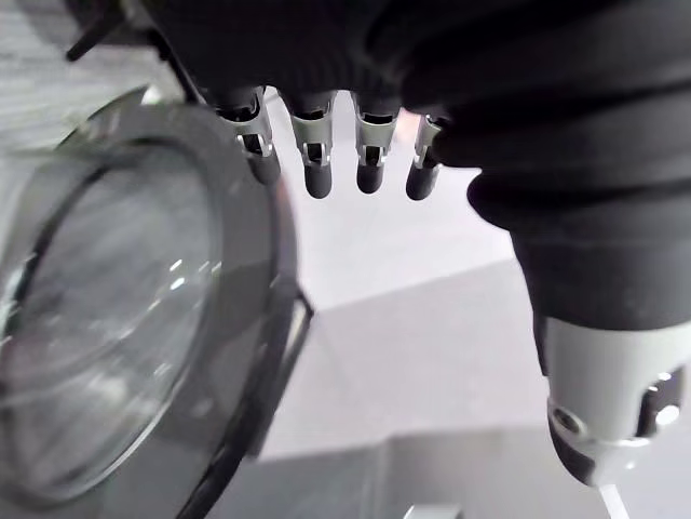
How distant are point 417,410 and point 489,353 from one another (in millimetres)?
289

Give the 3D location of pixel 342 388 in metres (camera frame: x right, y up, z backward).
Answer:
(-0.041, -0.405, -1.106)

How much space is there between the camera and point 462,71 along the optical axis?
0.166 feet

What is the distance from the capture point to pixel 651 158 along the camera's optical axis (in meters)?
0.04

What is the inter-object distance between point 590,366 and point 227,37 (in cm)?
10.1

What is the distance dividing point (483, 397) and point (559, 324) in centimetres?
93.5

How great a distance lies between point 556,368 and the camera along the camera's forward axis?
7.5 centimetres

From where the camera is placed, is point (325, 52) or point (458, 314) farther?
point (458, 314)

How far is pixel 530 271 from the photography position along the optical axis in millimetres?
69

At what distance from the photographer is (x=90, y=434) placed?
212 millimetres

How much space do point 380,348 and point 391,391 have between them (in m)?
0.21

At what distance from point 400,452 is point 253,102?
20.3 cm

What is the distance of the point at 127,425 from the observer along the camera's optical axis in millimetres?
204

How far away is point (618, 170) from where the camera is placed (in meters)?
0.05

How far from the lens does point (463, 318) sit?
3.921 ft

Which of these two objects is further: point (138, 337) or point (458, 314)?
point (458, 314)

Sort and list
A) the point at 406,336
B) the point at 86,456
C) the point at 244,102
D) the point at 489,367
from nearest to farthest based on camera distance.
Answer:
the point at 244,102, the point at 86,456, the point at 489,367, the point at 406,336

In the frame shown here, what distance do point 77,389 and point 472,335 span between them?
1061mm

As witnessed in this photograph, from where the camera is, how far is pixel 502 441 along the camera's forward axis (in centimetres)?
18.8

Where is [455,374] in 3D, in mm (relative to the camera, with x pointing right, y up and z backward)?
(302, -319, -986)

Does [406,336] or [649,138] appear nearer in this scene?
[649,138]

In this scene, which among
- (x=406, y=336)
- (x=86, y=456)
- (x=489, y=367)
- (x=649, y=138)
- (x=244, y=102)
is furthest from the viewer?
(x=406, y=336)

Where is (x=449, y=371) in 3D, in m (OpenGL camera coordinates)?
(0.290, -0.314, -1.002)
